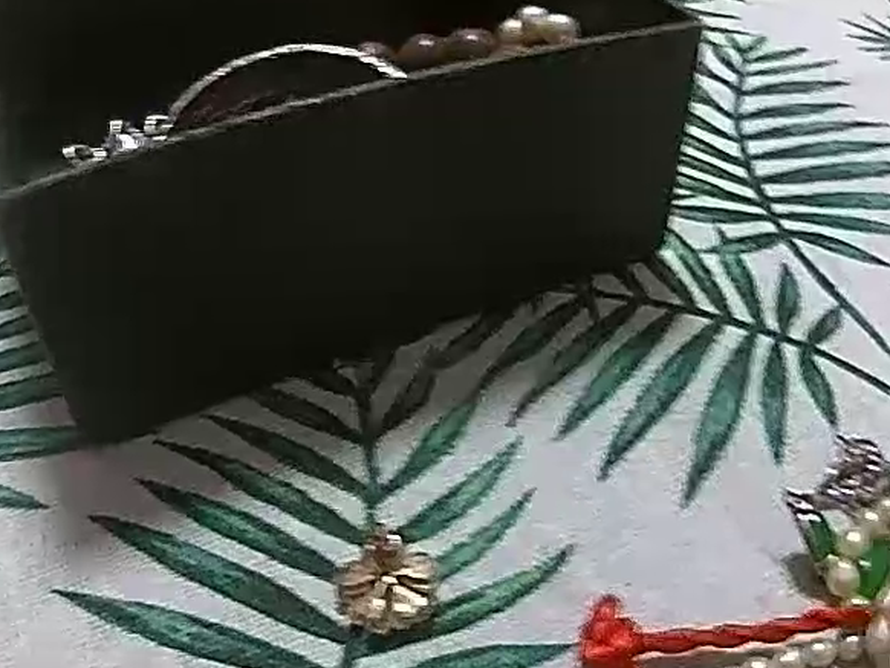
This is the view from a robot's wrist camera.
Comparing the small gold flower brooch and the black open box at x=338, y=191, the physically smaller object is the small gold flower brooch.
The way the small gold flower brooch must go, vertically in the frame, to land at the black open box at x=338, y=191 is up.
